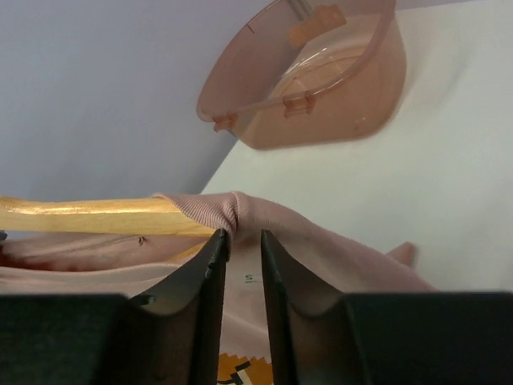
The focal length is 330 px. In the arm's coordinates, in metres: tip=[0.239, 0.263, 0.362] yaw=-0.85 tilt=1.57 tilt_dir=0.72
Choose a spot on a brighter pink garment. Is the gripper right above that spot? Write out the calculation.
Brighter pink garment: at (49, 262)
Going straight down, the gripper lands at: (440, 372)
Gap right in the picture ≈ -0.179 m
Gap up in the picture ≈ 0.040 m
Picture right, in the arm's axes = (cos(yaw), sin(yaw)) = (cos(-0.85), sin(-0.85)) = (0.660, -0.751)
Picture up, in the arm's axes = (-sin(yaw), cos(yaw)) = (0.751, 0.660)
Move = gap right × picture right + gap up × picture up = -0.179 × (0.660, -0.751) + 0.040 × (0.751, 0.660) = (-0.088, 0.161) m
Goal = tip + move = (0.239, 0.263) + (-0.088, 0.161) = (0.151, 0.424) m
Distance to move = √((-0.088)² + 0.161²) = 0.183 m
Lined up (within 0.02 m)? 0.183 ≥ 0.02, so no
